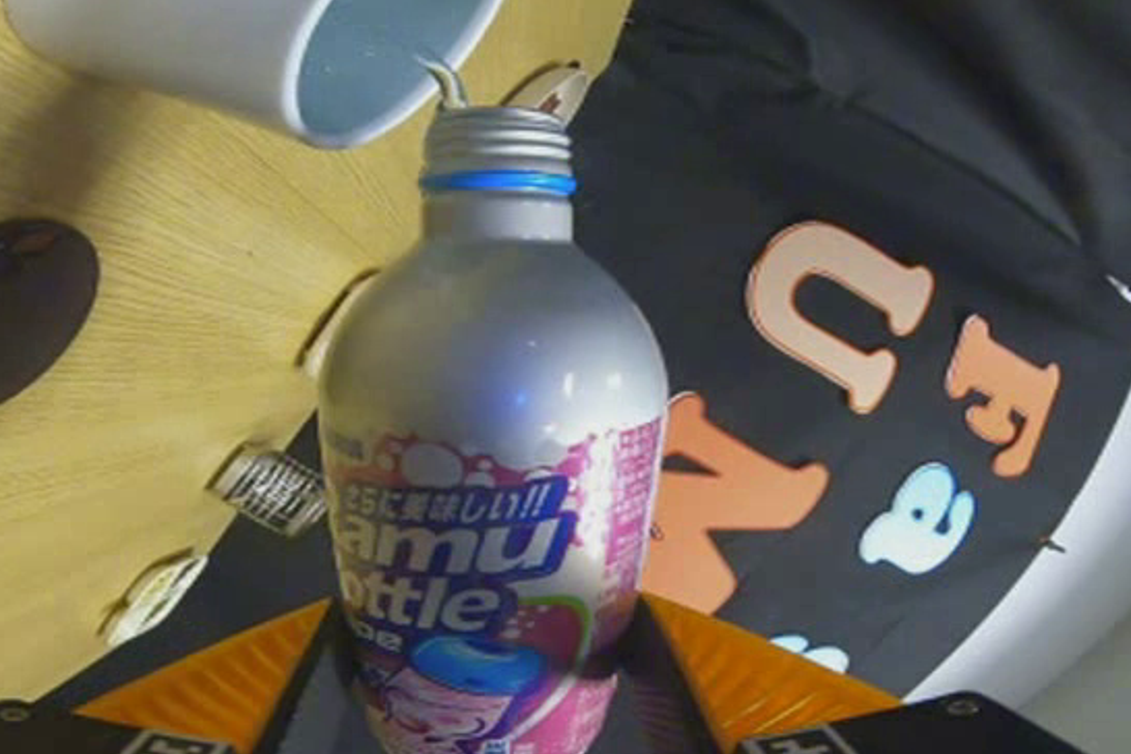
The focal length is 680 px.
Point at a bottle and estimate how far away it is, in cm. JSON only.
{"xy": [494, 367], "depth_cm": 10.1}
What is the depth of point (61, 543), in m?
0.376
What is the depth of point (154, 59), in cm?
11.7
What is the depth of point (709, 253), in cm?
88.0
